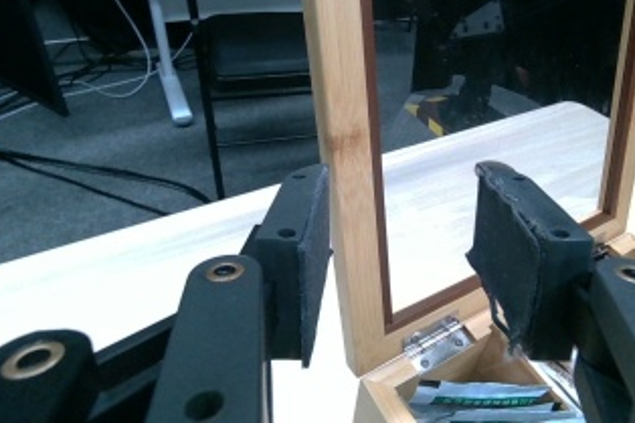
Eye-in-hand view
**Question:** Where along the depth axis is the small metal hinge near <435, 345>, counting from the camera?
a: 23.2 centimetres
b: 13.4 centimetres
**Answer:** a

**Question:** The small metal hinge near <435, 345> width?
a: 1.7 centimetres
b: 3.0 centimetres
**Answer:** a

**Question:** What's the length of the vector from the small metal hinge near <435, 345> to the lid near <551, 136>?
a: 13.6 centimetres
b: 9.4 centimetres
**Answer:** a

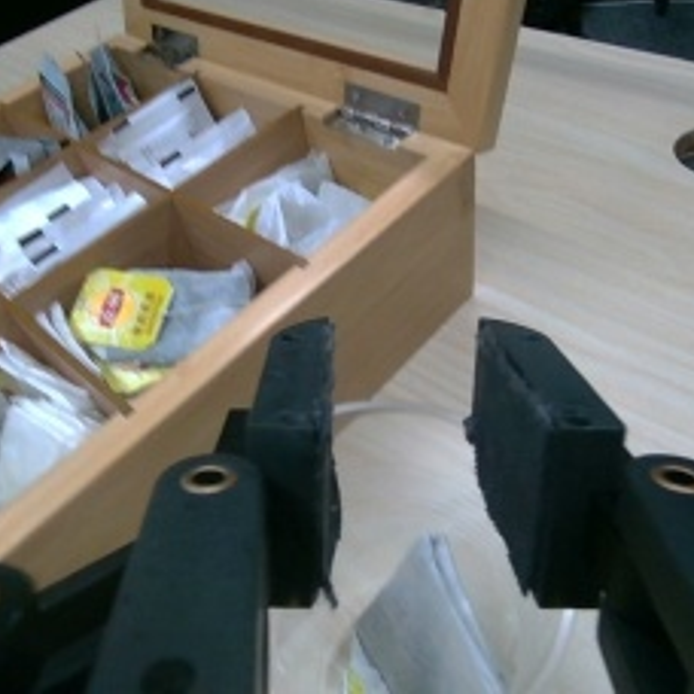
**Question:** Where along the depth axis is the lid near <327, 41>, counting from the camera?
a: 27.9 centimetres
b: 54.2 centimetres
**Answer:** a

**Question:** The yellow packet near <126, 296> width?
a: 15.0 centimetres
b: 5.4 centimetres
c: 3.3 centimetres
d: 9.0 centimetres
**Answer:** c

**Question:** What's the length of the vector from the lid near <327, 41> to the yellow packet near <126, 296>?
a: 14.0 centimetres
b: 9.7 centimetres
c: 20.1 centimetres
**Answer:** a

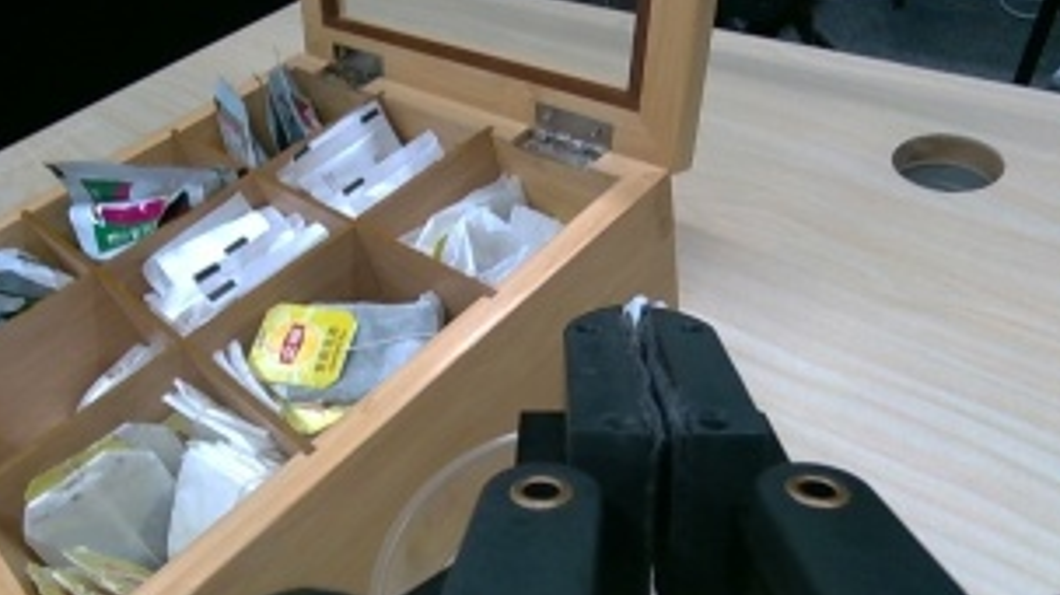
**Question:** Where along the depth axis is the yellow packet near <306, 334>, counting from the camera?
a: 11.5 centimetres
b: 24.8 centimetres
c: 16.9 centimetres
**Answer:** b

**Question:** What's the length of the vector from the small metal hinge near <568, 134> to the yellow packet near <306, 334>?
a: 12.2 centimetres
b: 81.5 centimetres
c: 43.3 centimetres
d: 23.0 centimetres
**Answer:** a

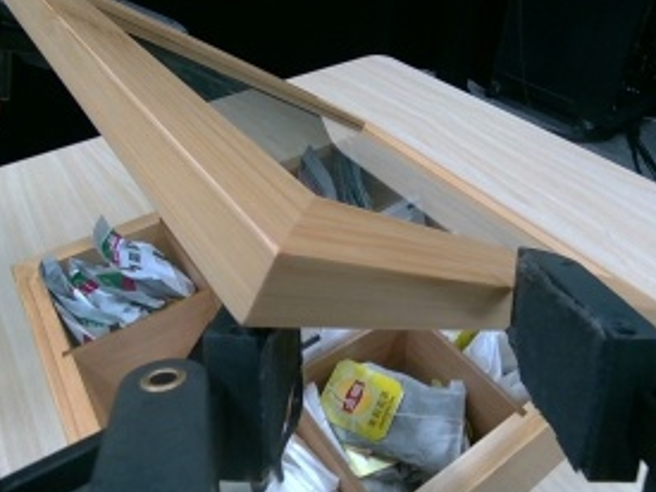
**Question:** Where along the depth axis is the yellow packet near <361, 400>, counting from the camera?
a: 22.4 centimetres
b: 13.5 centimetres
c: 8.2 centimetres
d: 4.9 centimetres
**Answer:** a

